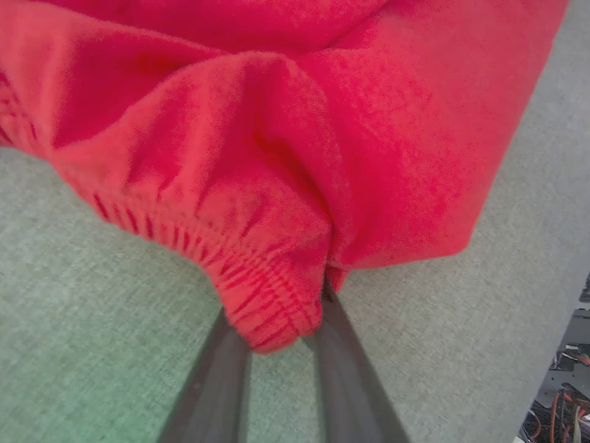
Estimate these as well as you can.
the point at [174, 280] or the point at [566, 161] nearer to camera point at [174, 280]
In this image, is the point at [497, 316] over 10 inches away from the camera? no
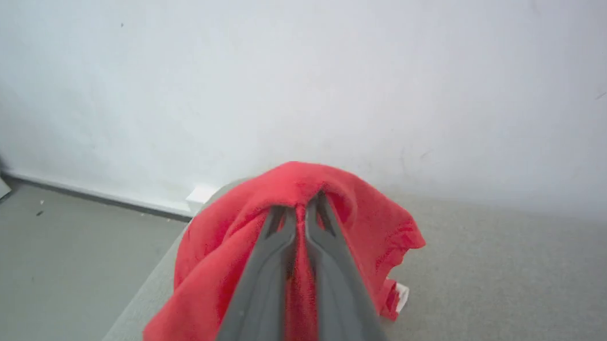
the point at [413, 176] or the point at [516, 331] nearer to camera point at [516, 331]
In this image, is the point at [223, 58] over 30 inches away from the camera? no
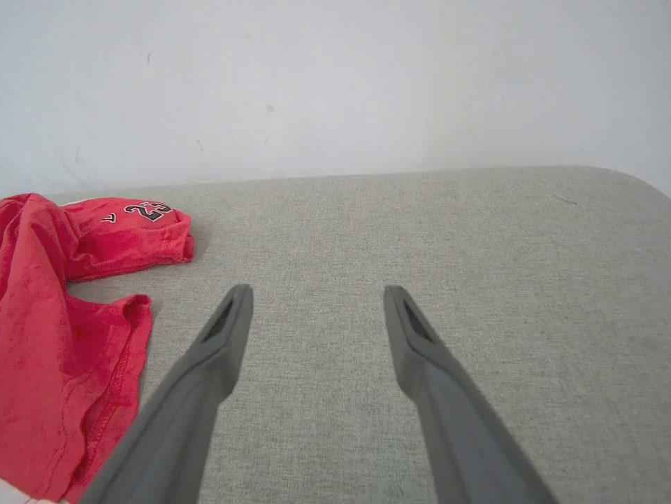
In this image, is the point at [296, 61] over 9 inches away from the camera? yes
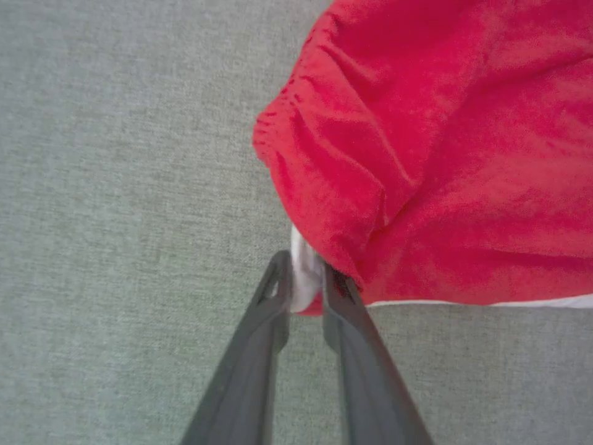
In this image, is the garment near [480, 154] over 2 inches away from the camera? yes
